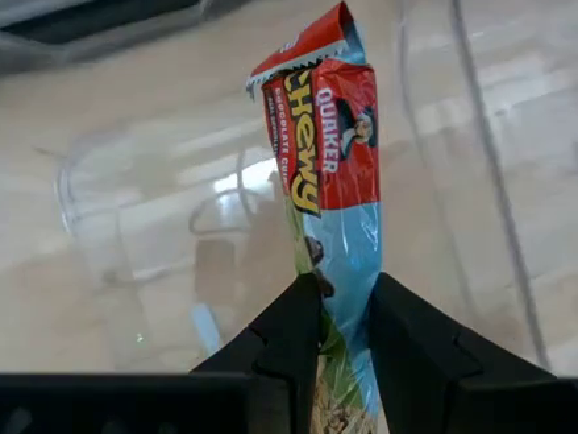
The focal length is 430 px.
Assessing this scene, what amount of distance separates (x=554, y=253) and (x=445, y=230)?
63 mm

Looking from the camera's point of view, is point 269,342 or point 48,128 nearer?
point 269,342

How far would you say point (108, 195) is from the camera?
22.2 cm

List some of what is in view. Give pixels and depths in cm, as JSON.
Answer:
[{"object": "pale-blue stretch", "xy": [342, 261], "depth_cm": 9.1}]

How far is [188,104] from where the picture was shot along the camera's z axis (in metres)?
0.223

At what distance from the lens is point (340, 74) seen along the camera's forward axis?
0.090m

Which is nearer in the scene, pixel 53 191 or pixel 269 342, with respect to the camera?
pixel 269 342

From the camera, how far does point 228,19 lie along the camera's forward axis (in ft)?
0.736

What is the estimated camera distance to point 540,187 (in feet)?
0.743

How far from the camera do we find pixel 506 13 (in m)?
0.228

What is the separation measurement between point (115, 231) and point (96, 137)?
4.9cm

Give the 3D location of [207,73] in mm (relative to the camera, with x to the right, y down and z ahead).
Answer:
(-42, -74, 224)

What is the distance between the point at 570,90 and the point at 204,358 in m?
0.245

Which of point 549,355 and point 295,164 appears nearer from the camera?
point 295,164

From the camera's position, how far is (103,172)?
223 millimetres

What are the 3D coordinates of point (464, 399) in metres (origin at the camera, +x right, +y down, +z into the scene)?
(0.022, 0.023, 0.052)

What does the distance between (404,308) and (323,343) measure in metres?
0.021

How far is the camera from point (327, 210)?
0.301ft
